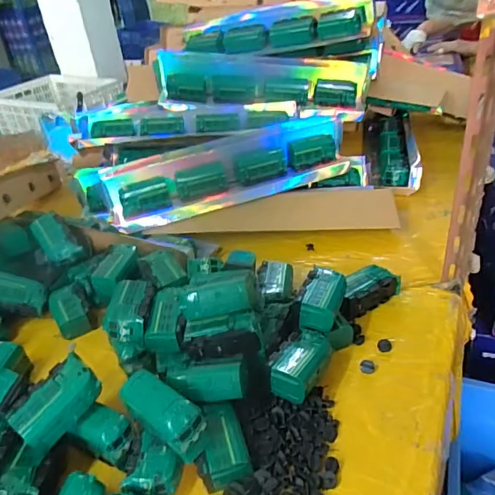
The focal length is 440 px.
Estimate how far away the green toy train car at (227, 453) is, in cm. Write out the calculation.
Endpoints: (205, 404), (229, 485)
Actual span ≈ 9.1 cm
Apparent span = √((229 − 205)² + (485 − 404)²) = 84 px
Depth = focal length × actual span / apparent span = 440 × 9.1 / 84 = 47.7 cm
